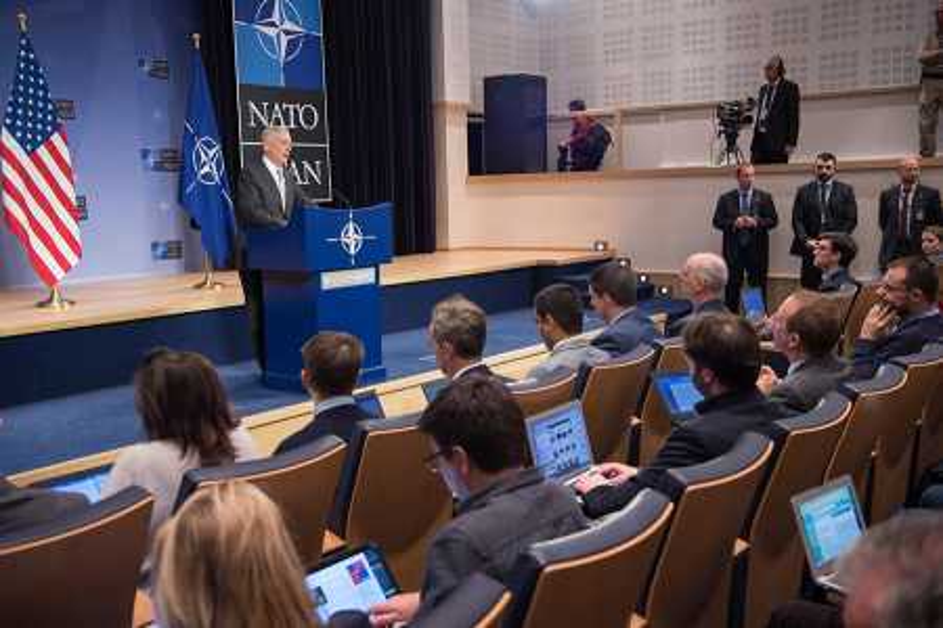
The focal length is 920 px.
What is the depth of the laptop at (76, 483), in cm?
243.4
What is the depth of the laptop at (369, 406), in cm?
311.9
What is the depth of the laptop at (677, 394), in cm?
309.2
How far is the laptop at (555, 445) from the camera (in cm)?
245.3
